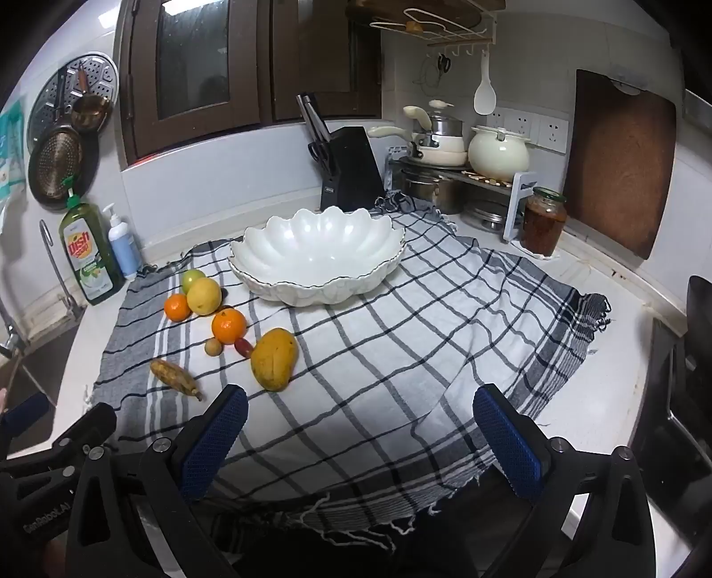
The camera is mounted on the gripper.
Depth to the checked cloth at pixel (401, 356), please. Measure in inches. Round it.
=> Somewhere near 12 in.
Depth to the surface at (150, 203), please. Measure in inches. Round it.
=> Somewhere near 19 in.
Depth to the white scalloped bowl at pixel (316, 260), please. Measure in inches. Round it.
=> Somewhere near 19 in.
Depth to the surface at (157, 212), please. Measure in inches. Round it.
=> Somewhere near 20 in.
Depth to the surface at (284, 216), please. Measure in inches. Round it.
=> Somewhere near 27 in.
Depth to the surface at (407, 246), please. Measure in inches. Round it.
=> Somewhere near 21 in.
